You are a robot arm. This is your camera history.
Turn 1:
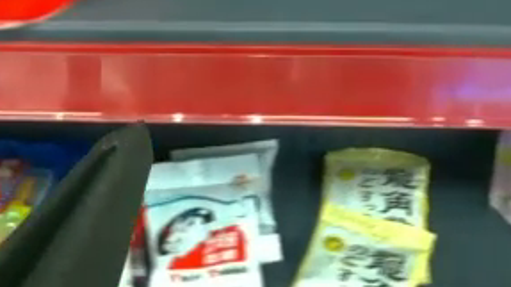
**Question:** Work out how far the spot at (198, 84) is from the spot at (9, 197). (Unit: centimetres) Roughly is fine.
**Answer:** 54

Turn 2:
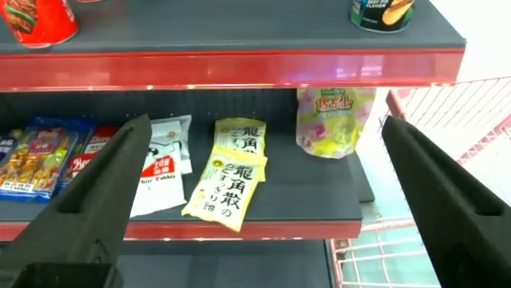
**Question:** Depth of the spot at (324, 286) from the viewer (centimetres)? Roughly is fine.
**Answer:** 94

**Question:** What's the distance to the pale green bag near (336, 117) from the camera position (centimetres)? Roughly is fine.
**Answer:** 69

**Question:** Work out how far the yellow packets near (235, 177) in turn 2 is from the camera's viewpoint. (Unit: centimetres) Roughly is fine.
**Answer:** 68

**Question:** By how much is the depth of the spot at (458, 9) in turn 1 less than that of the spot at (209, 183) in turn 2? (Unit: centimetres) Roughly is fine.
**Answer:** 38

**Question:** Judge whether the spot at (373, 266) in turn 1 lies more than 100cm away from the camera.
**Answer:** No.

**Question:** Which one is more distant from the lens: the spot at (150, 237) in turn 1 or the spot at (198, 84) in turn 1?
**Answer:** spot at (150, 237) in turn 1

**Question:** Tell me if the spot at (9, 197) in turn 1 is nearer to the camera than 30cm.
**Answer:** No.

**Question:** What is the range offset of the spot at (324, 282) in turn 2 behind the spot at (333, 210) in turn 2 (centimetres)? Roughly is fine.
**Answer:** 29

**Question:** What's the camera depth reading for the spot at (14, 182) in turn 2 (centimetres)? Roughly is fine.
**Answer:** 67

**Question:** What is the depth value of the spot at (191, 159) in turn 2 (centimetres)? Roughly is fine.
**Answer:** 74

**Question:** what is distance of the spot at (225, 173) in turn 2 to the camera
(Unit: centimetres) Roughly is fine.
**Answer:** 69

